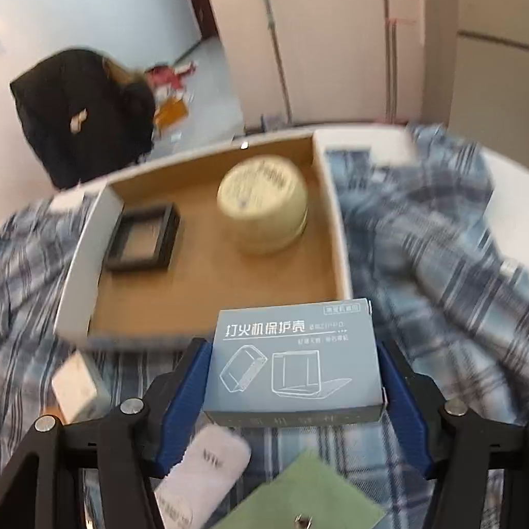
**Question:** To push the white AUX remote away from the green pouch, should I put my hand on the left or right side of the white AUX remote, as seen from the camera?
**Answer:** right

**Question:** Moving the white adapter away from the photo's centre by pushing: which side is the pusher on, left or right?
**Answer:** right

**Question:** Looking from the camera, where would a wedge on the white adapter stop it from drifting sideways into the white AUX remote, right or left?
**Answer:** right

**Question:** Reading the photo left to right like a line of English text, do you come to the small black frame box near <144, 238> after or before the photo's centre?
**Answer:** before

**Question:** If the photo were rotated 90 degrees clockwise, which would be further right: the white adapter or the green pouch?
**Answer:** the white adapter

